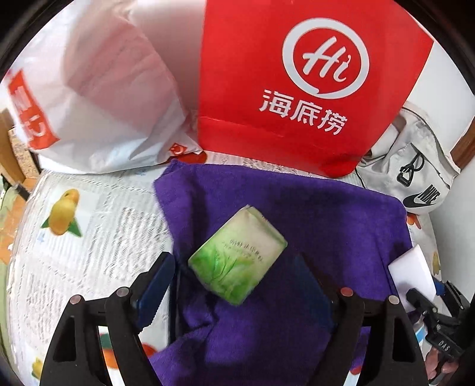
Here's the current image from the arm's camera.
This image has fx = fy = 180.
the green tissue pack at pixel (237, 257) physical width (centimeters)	5.4
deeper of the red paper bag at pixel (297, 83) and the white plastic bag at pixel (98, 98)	red paper bag
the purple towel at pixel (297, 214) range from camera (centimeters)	20.0
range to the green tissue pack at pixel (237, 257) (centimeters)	14.0
